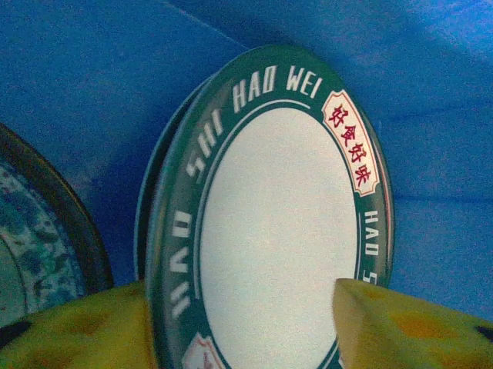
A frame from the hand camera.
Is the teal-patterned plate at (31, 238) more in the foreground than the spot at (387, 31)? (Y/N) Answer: Y.
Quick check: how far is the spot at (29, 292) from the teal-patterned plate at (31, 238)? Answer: 1.8 centimetres.
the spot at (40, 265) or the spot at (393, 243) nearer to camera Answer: The spot at (40, 265).
